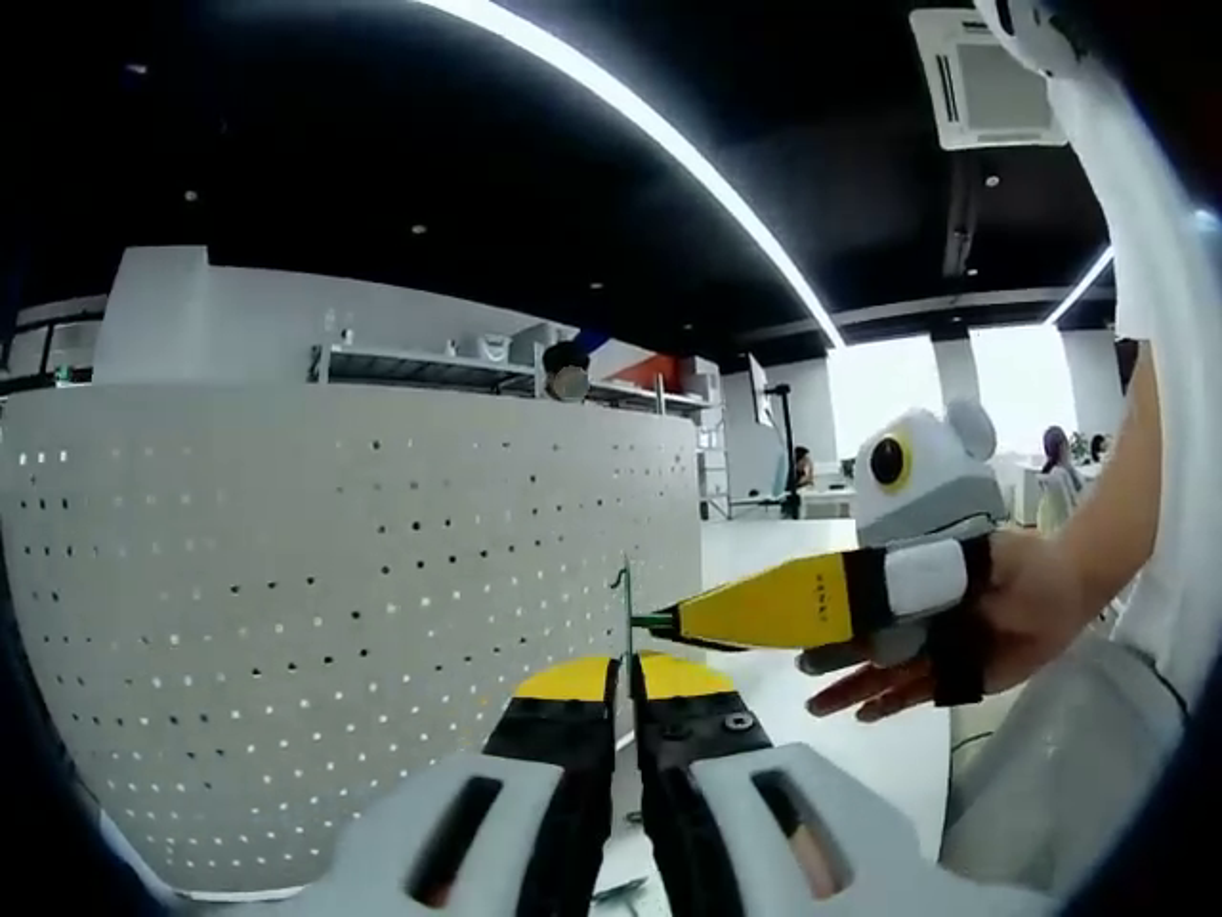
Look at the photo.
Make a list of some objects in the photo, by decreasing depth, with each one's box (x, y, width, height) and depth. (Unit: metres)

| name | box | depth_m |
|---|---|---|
| metal shelf | [588, 382, 128, 34] | 3.532 |
| white monitor | [747, 353, 28, 75] | 2.033 |
| metal shelf | [311, 346, 224, 49] | 1.870 |

